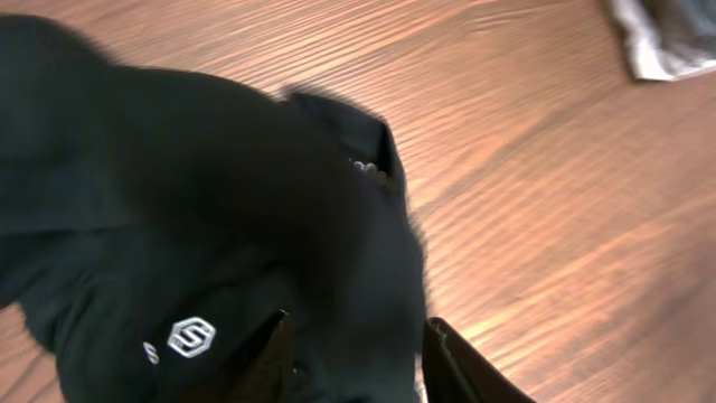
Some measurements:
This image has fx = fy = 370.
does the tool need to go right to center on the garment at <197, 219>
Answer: No
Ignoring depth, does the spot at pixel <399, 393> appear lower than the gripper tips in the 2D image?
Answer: Yes.
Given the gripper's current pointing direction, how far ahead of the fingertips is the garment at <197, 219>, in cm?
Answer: Estimated 12.8cm.
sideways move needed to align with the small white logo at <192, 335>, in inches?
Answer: 3.8in left to line up with the small white logo at <192, 335>.
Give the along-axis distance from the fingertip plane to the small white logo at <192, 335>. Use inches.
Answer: 3.4in forward.
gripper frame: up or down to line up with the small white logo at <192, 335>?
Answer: For pointing at the small white logo at <192, 335>, the required vertical shift in gripper coordinates is down.
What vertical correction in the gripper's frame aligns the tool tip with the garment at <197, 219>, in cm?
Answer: The up/down move of the end effector in its own frame that lines it up with the garment at <197, 219> is 3.7cm down.
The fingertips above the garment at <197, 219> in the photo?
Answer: No.
